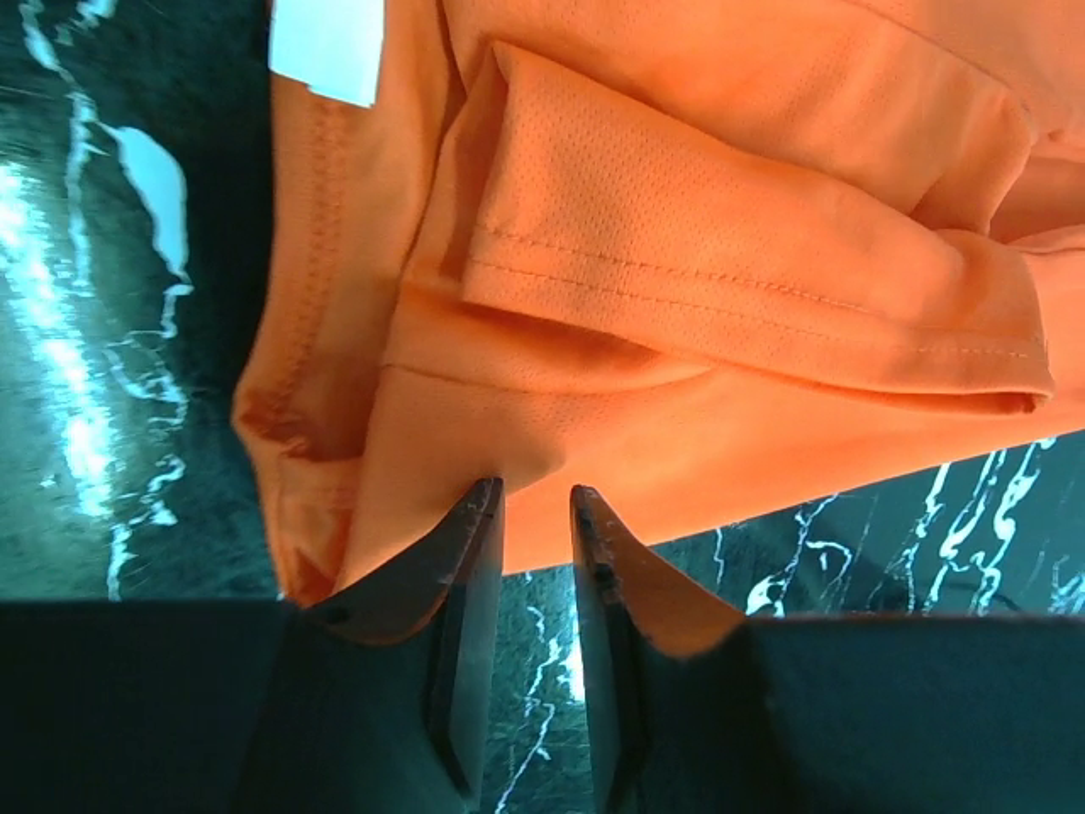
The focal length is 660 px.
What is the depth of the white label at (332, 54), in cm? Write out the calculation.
Actual size ~ 1.9 cm
Edge pixels: (268, 54), (380, 54)
Size in the image = 380 - 268 = 112 px
Distance = focal length * actual size / size in the image = 660 * 1.9 / 112 = 11.2 cm
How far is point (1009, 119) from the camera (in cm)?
18.4
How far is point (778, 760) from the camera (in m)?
0.03
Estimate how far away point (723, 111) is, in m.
0.15
